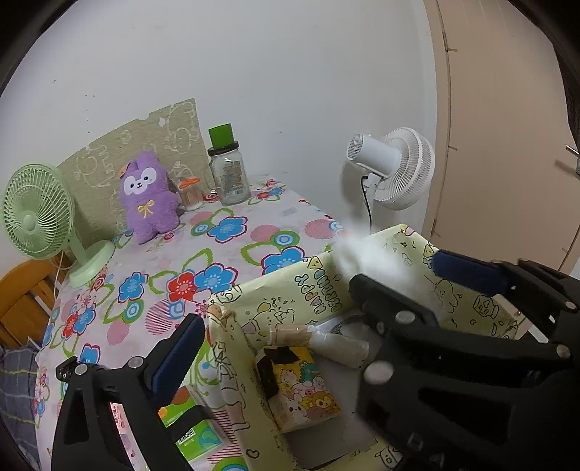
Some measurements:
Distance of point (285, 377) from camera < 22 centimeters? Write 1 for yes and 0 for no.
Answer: 1
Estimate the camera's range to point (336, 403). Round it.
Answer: 15 centimeters
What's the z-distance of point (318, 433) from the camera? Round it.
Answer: 14 centimeters
